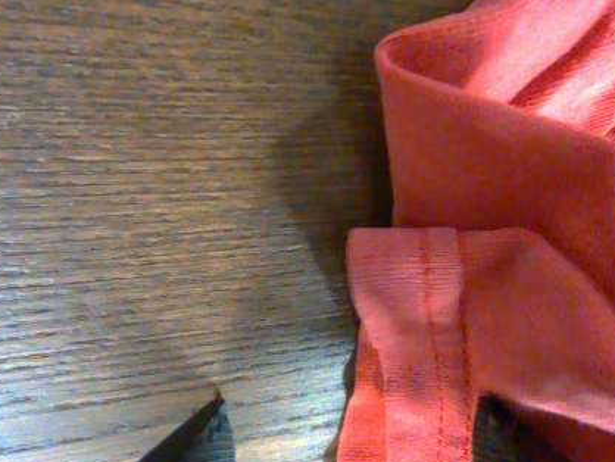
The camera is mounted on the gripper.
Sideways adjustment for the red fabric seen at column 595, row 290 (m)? 0.043 m to the right
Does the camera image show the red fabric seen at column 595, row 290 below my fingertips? no
